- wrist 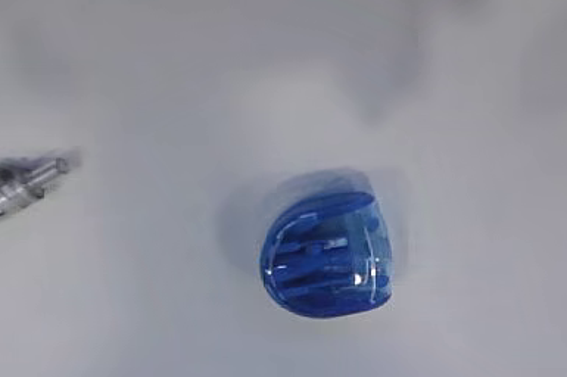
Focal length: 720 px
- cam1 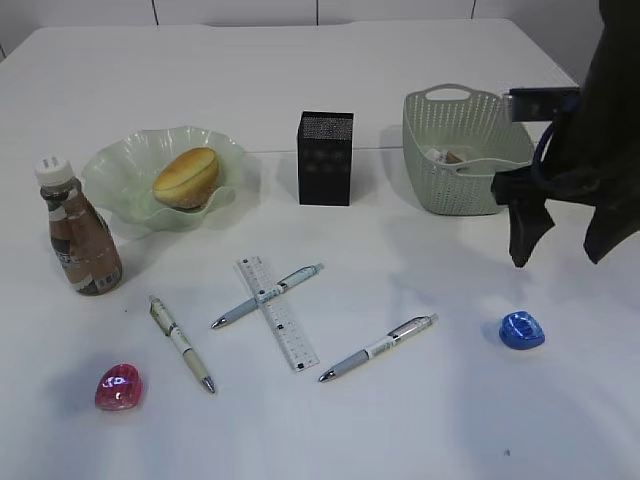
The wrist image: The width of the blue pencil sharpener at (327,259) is 1.6 inches.
